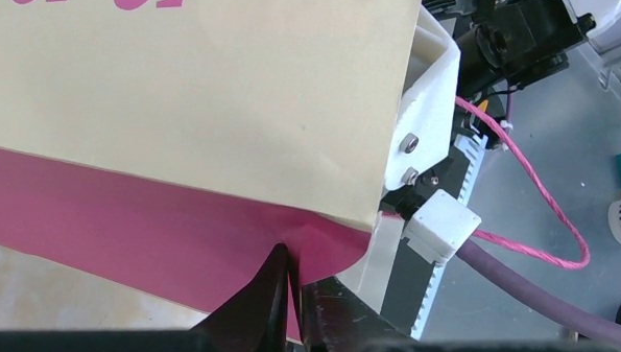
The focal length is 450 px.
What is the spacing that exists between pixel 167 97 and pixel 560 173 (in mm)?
594

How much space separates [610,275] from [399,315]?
0.369 m

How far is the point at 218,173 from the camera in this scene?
0.105 meters

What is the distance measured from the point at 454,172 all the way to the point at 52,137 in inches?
16.82

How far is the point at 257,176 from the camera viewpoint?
10.3 centimetres

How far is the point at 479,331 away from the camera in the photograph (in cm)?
44.6

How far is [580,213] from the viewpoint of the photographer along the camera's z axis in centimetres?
59.1

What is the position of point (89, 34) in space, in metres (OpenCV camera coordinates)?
(-0.062, -0.040, 0.126)

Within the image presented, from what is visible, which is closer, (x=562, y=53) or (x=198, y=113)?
(x=198, y=113)

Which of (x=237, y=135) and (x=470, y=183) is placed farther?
(x=470, y=183)

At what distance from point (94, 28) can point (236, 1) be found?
0.042 meters

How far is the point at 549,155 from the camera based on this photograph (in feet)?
1.920

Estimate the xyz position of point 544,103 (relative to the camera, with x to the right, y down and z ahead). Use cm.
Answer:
(30.9, -9.5, 60.8)

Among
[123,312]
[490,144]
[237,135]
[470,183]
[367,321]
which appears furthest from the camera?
[490,144]

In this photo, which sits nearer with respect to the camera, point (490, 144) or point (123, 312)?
point (123, 312)

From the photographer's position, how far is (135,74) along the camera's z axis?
0.119 meters

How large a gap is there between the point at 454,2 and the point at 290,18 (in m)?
0.081

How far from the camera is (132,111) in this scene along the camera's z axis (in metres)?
0.115

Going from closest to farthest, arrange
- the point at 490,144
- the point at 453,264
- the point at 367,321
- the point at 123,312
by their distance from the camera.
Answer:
the point at 367,321, the point at 123,312, the point at 453,264, the point at 490,144

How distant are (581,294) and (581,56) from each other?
0.367 meters

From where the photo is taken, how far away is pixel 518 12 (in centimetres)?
40.1

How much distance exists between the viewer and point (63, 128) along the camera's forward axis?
0.117m

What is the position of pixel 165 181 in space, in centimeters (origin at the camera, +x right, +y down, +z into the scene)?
(-3.5, 0.1, 10.6)
